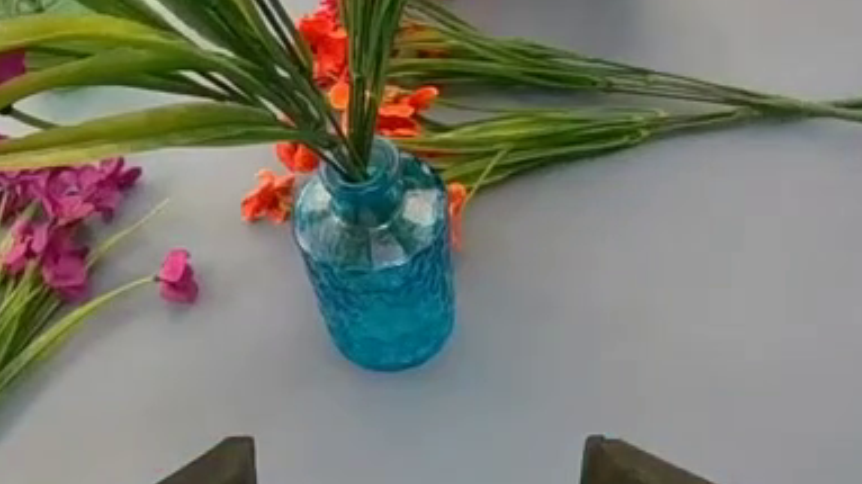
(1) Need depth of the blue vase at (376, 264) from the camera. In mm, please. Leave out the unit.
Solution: 275
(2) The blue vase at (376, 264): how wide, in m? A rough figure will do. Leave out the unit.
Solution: 0.06
